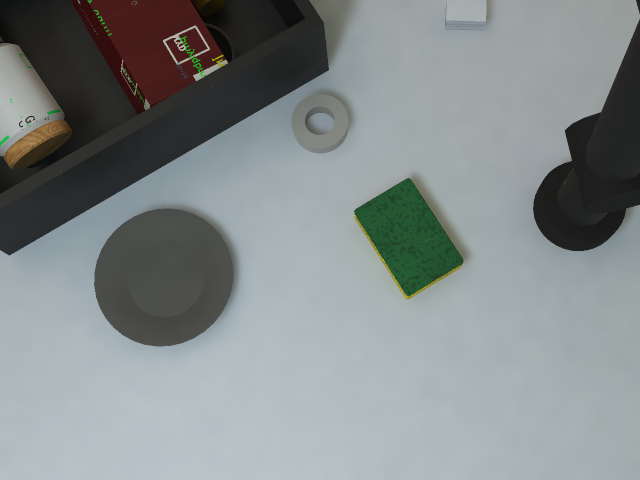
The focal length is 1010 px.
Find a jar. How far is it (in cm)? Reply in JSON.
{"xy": [27, 112], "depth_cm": 97.8}
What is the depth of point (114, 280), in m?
1.057
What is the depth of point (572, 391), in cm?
101.8
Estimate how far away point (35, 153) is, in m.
1.005
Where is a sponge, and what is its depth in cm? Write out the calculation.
Location: (408, 238)
Edges: (380, 194), (436, 282)
Apparent size = sqrt((436 - 380)^2 + (282 - 194)^2) = 104 px
Physical size ≈ 10.8 cm
Distance from the camera = focal length * physical size / apparent size = 1010 * 10.8 / 104 = 104.9 cm
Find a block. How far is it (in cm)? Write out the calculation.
Location: (465, 15)
Edges: (445, 15), (485, 15)
Apparent size = 485 - 445 = 40 px
Physical size ≈ 4.3 cm
Distance from the camera = focal length * physical size / apparent size = 1010 * 4.3 / 40 = 108.6 cm
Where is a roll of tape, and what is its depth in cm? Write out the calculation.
Location: (313, 108)
Edges: (320, 94), (320, 152)
Apparent size = 152 - 94 = 58 px
Physical size ≈ 6.4 cm
Distance from the camera = focal length * physical size / apparent size = 1010 * 6.4 / 58 = 111.4 cm
